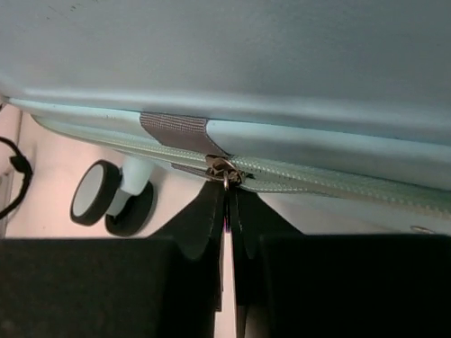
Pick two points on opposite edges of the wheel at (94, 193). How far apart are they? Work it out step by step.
Real span ≈ 5.2 cm
Endpoints: (80, 223), (110, 162)
Span in pixels = sqrt((110 - 80)^2 + (223 - 162)^2) = 68 px
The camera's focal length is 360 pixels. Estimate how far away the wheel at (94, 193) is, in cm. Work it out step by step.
Depth = focal length * real span / span in pixels = 360 * 5.2 / 68 = 27.5 cm
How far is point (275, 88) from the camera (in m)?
0.07
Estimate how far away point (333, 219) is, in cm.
20.8
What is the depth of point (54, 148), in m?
0.47
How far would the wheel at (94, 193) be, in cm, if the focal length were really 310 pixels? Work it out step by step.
Depth = focal length * real span / span in pixels = 310 * 5.2 / 68 = 23.7 cm
